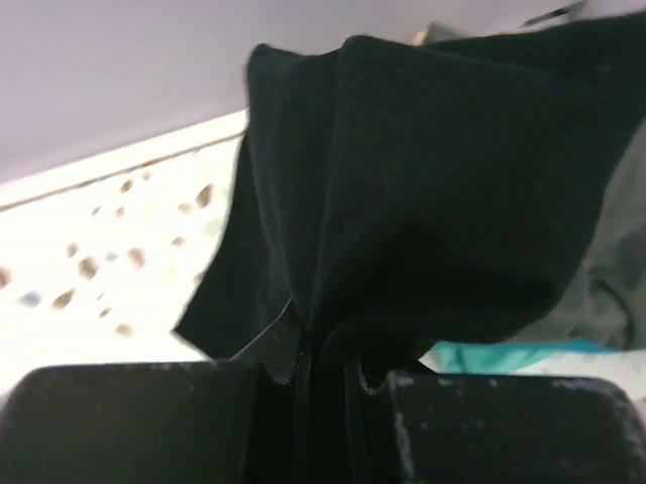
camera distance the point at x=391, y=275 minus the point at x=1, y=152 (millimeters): -194
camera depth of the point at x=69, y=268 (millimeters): 321
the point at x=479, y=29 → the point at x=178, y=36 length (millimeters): 272
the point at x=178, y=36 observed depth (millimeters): 253
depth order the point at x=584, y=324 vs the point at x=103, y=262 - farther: point at x=103, y=262
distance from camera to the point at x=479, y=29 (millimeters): 367
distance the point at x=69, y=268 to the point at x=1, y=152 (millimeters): 98
